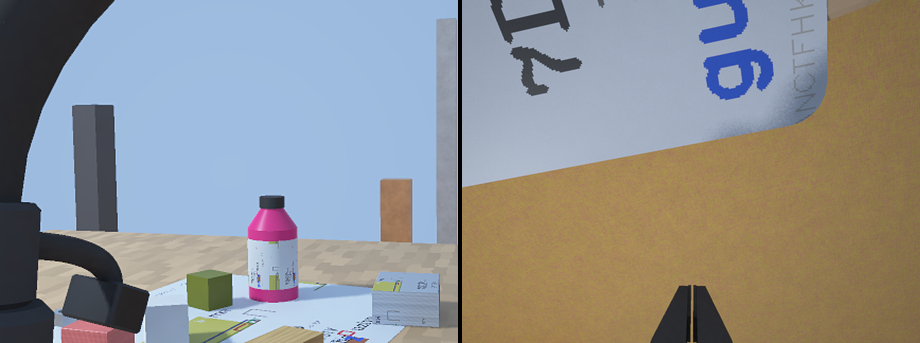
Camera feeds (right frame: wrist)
1. What distance is there between the spot at pixel x=520, y=304 and the spot at pixel x=722, y=171? (Unit: cm) Roughly is fine.
Close to 101 centimetres.
2. the spot at pixel x=520, y=304 vs the spot at pixel x=586, y=110, which is further away
Probably the spot at pixel x=520, y=304.
3. Which one is deeper in the image, the spot at pixel x=632, y=318 or the spot at pixel x=722, y=171?
Probably the spot at pixel x=632, y=318.
4. At what distance from the camera does the spot at pixel x=784, y=282 appear? (Unit: cm) Roughly is fine.
About 114 centimetres from the camera.
5. From this vantage point, how far off is the spot at pixel x=696, y=48? (Unit: cm) Roughly is fine.
It's about 9 centimetres away.
